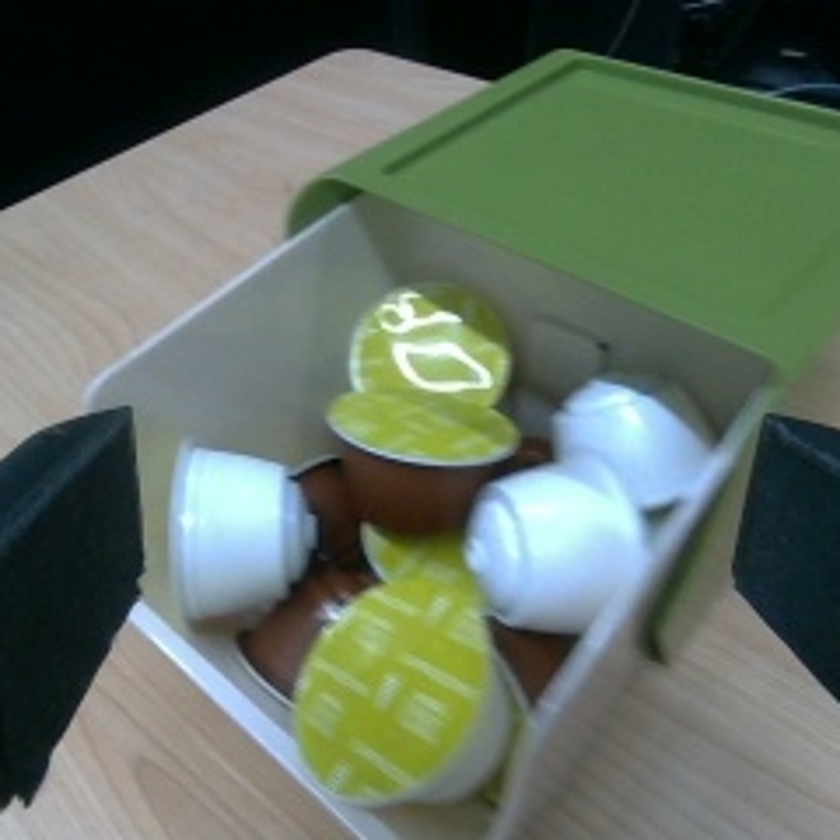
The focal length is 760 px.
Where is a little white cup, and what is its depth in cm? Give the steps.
Pixel: (243, 526)
Edge pixels: (241, 456), (241, 610)
Size in pixels = 610 − 456 = 154 px
True size ≈ 4.1 cm
Distance from the camera = focal length × true size / size in pixels = 760 × 4.1 / 154 = 20.2 cm
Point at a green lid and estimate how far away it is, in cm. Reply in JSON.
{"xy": [726, 201], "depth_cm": 20.8}
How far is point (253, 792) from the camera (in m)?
0.227
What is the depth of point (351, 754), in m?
0.171
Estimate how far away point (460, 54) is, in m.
1.528
